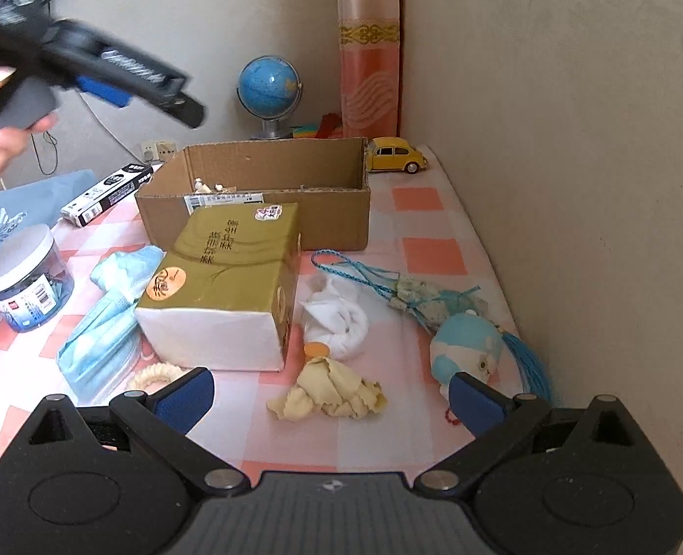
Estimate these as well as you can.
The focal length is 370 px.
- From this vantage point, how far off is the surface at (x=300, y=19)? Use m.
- Somewhere near 1.022 m.
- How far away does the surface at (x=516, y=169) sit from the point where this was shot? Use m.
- It's roughly 0.275 m from the lens.
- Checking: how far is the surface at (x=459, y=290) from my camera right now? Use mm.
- Approximately 299 mm.
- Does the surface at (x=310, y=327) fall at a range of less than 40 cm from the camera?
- Yep.
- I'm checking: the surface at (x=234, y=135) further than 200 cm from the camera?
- Nope.
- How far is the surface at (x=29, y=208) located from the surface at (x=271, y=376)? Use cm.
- It comes to 89.8 cm.
